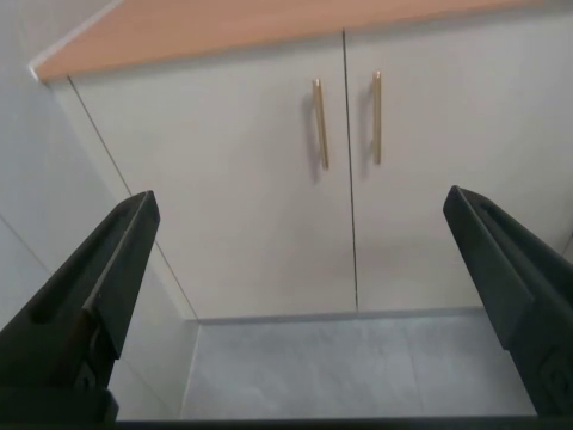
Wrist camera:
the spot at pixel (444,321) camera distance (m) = 0.99
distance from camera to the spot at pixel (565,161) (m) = 0.63
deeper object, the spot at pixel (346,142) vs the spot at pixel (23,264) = spot at pixel (346,142)
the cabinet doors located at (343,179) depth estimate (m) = 0.67
